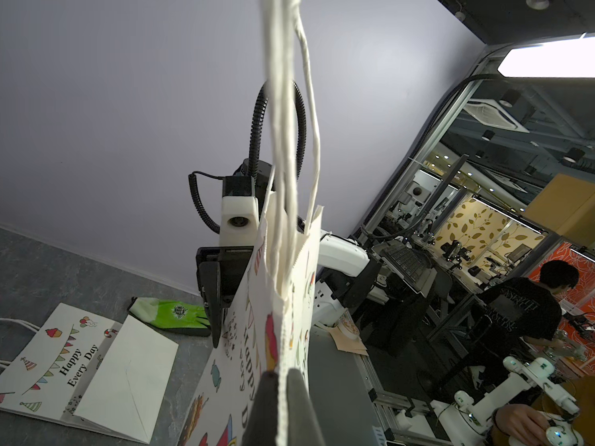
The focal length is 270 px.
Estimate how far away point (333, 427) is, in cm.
70.4
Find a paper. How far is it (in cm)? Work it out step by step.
Location: (123, 396)
Endpoints: (102, 365), (164, 390)
Size in the image = √((164 − 102)² + (390 − 365)²) = 67 px
Actual size ≈ 13.2 cm
Depth = focal length × actual size ÷ size in the image = 270 × 13.2 ÷ 67 = 53.2 cm
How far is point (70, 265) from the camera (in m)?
0.691
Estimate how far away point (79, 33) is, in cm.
56.2
